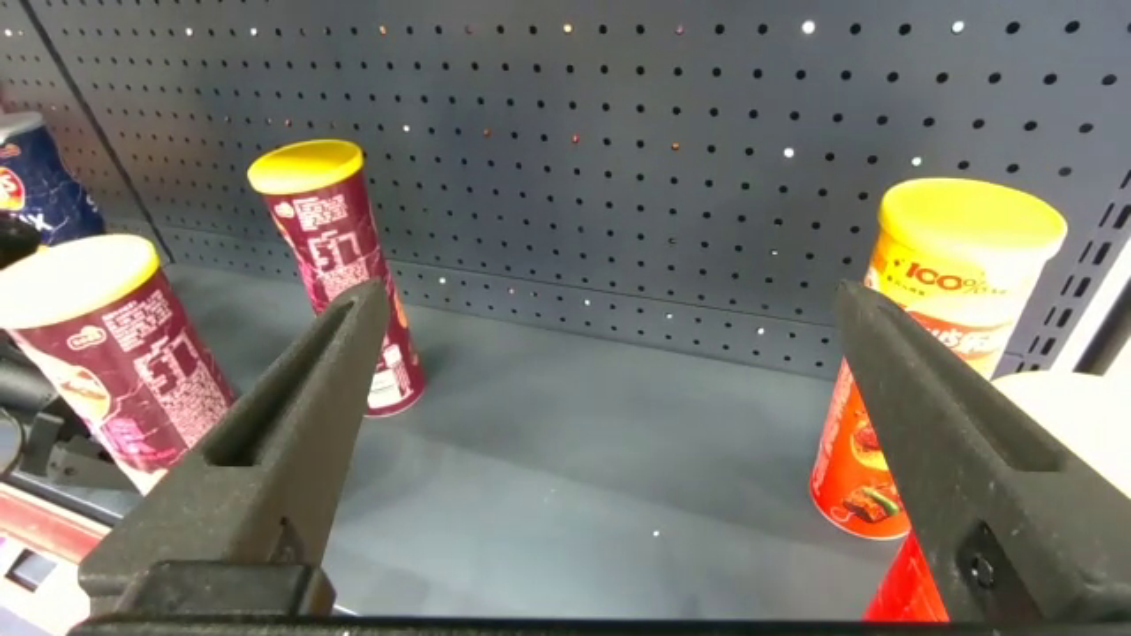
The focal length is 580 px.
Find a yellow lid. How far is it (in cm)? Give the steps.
Location: (304, 166)
Endpoints: (248, 178), (362, 155)
Size in pixels = sqrt((362 - 248)^2 + (178 - 155)^2) = 116 px
Physical size: about 6.7 cm
Depth = focal length * physical size / size in pixels = 580 * 6.7 / 116 = 33.5 cm
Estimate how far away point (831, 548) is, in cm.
34.5
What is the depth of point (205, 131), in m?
0.563
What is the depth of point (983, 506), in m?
0.076
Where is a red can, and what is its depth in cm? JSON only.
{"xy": [92, 311], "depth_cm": 25.6}
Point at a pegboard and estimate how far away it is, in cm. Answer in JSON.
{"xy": [642, 151], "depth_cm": 40.8}
